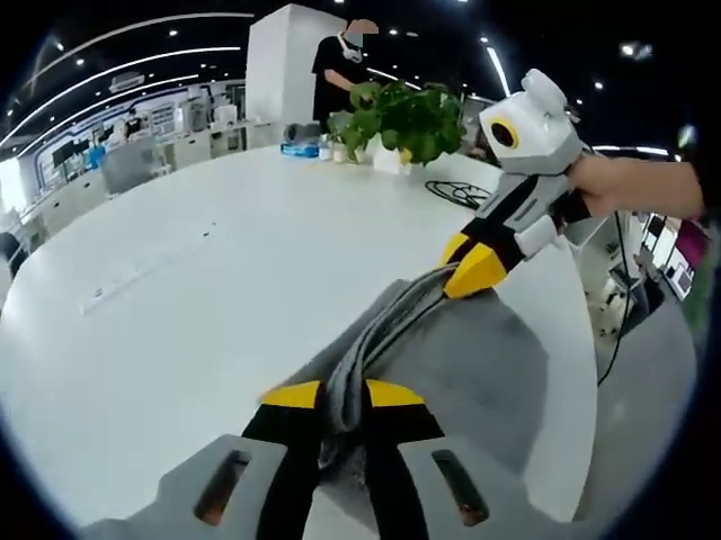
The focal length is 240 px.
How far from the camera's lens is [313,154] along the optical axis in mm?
715

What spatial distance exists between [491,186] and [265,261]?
2.922 feet

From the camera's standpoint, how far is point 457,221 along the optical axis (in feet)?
1.446

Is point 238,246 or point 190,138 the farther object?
point 190,138

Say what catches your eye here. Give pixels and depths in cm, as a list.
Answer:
- white desk (203, 281): 23.7 cm

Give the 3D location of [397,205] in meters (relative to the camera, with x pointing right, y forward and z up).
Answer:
(0.085, 0.454, 0.137)

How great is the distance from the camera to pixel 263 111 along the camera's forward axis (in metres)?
2.509

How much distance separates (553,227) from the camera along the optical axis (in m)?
0.125

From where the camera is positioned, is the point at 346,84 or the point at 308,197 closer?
the point at 308,197

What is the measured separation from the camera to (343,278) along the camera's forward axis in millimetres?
269

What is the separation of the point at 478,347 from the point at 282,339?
0.163m

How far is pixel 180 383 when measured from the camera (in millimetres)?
143

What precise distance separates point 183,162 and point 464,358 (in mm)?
2635

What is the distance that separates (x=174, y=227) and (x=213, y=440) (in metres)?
0.356

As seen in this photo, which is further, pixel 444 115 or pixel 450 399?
pixel 444 115

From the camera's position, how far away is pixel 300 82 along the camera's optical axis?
2.243 metres

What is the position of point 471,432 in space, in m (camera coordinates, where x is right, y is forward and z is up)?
(0.073, 0.111, -0.098)

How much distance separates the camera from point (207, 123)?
2209 mm
